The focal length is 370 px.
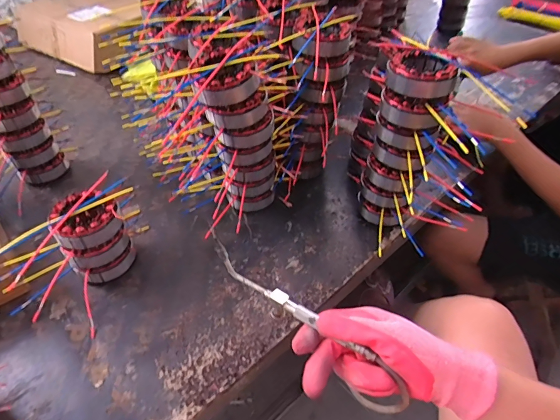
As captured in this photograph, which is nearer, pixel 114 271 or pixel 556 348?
pixel 114 271

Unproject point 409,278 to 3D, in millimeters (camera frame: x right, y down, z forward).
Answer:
(382, 202, 1084)

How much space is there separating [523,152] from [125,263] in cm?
71.7

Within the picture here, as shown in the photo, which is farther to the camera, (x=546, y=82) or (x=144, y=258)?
(x=546, y=82)

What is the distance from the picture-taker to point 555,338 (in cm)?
100.2

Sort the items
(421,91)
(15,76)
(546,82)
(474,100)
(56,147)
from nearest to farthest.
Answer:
(421,91)
(15,76)
(56,147)
(474,100)
(546,82)

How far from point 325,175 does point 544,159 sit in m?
0.387

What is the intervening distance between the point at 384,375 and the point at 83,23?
1.129 meters

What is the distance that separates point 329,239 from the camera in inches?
23.85

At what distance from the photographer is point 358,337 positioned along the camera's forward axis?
0.303 m

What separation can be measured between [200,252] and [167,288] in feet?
0.252

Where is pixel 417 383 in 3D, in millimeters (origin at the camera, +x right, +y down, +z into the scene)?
(111, 140, 298)

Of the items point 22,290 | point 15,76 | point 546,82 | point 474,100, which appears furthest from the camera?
point 546,82

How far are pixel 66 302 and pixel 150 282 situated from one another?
0.377 ft

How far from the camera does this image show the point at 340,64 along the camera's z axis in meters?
0.576

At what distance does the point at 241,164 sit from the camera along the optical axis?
22.20 inches

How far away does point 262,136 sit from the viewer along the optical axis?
0.541 metres

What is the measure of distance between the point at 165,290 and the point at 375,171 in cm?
35.9

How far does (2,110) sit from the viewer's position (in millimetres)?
605

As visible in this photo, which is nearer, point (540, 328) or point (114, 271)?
point (114, 271)

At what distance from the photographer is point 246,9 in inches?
24.83

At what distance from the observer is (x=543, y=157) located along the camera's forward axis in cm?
65.6

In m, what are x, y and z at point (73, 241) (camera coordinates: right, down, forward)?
(-0.265, 0.040, 0.473)
